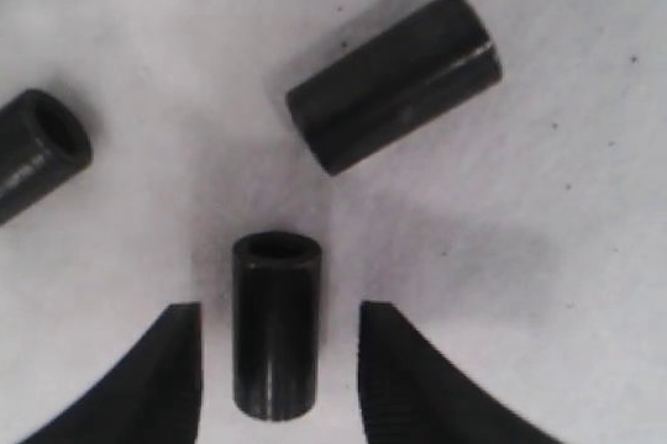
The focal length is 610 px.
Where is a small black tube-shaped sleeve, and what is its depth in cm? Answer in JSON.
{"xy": [278, 342], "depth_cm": 12.0}
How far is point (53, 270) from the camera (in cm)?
13.4
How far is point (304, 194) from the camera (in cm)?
12.6
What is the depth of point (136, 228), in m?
0.130
